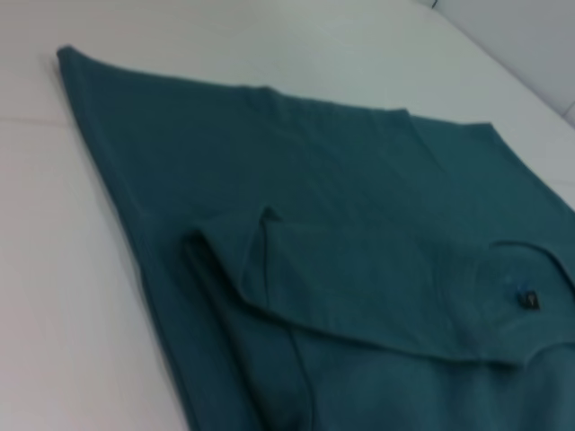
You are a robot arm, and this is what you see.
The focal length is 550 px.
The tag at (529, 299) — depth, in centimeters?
43.5cm
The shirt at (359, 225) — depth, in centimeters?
40.8cm
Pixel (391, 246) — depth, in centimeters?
40.6cm
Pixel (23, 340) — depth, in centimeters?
23.1cm
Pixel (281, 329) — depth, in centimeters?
29.0cm
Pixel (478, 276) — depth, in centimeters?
43.1cm
